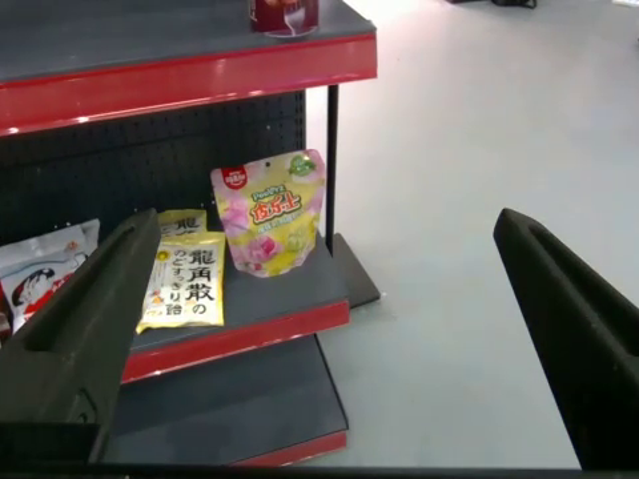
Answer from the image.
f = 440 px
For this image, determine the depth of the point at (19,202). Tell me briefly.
Close to 74.3 cm.

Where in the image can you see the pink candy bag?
(265,210)

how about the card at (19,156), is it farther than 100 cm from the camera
I can't tell, because I don't see any card.

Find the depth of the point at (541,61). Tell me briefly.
Maybe 272.3 cm.

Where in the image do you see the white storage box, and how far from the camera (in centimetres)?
I can't tell, because I don't see any white storage box.

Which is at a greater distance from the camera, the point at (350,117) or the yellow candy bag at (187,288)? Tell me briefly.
The point at (350,117) lies farther out.

